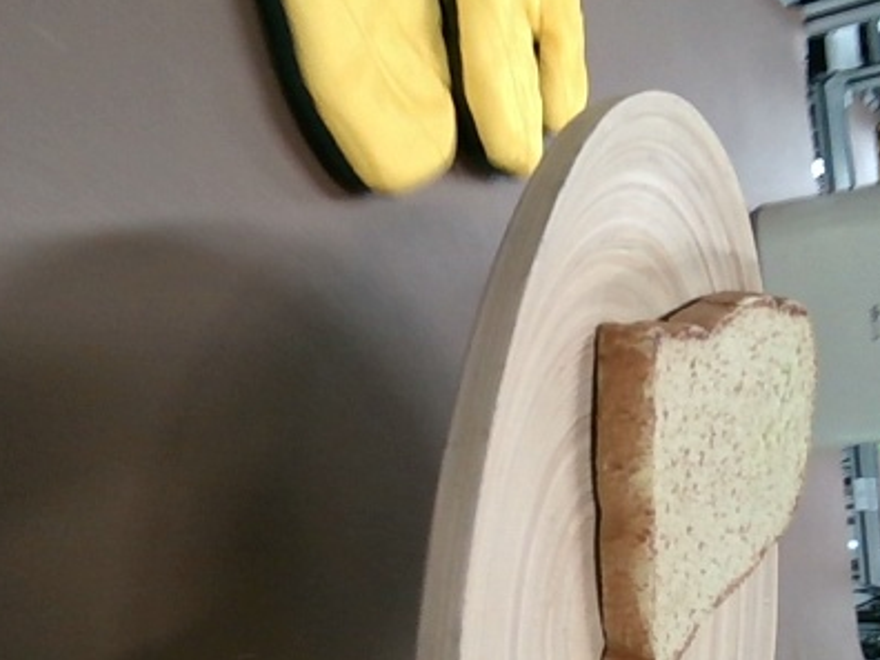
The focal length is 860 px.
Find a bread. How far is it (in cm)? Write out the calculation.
Location: (705, 390)
Endpoints: (704, 298), (704, 618)
Size in the image = 618 − 298 = 320 px
Physical size ≈ 10.3 cm
Depth = focal length × physical size / size in the image = 860 × 10.3 / 320 = 27.7 cm
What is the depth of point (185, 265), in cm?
23.9
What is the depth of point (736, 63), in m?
0.909
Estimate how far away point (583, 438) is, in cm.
24.2
